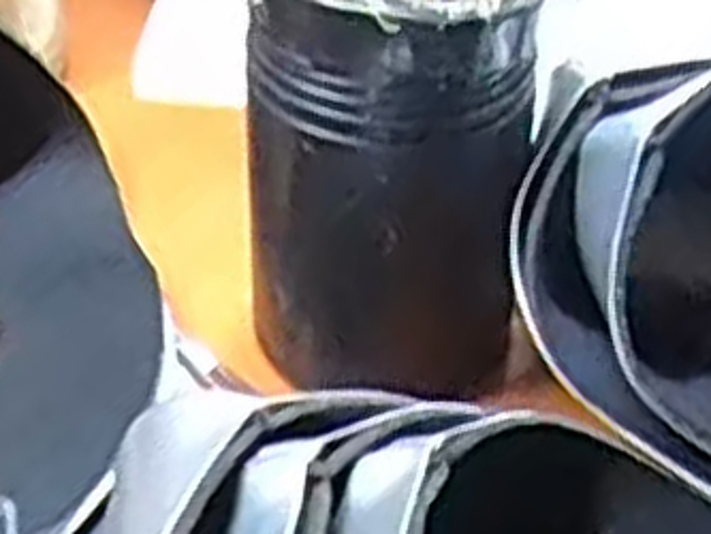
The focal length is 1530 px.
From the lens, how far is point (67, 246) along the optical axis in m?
0.573

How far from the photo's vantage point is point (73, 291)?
1.818 feet

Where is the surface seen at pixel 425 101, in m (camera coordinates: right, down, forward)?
(0.021, -0.048, 0.447)

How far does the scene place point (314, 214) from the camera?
482 millimetres

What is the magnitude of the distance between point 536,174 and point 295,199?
7.6 cm

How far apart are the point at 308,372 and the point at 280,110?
105 millimetres

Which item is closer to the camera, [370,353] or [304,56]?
[304,56]

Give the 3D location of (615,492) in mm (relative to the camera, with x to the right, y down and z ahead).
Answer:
(69, 59, 401)

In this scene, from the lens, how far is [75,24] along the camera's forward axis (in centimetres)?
70.2

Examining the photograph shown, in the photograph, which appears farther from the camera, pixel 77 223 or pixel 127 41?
pixel 127 41

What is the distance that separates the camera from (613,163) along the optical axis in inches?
17.94

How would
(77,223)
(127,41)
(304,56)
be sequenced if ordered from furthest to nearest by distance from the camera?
(127,41) → (77,223) → (304,56)

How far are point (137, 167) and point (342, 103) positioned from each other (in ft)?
0.628

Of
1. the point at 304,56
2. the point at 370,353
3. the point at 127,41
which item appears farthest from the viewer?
the point at 127,41

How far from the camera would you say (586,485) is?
402mm

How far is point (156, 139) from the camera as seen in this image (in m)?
0.628

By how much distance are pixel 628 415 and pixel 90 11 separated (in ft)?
1.209

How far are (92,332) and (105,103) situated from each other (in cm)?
14.9

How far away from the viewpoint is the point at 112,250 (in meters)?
0.570

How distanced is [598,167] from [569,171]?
1.2cm

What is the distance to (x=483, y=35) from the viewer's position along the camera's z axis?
0.441 metres

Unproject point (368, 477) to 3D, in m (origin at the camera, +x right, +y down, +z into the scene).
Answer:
(0.003, 0.051, 0.367)

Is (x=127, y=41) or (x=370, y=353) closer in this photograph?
(x=370, y=353)
